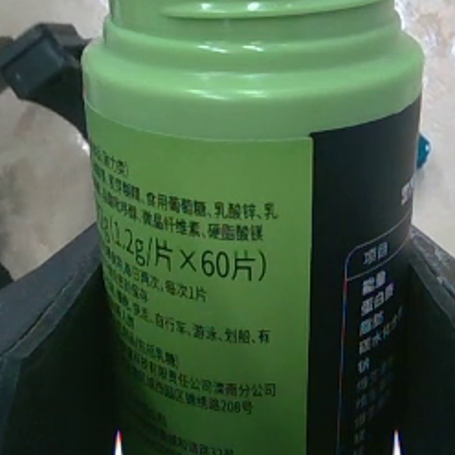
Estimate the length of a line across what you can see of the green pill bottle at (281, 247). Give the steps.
Physical size ≈ 4.3 cm
Opposite edges: (101, 247), (406, 247)
Apparent size = 406 − 101 = 305 px
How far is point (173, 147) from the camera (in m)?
0.086
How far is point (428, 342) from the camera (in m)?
0.105
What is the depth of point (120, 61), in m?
0.090
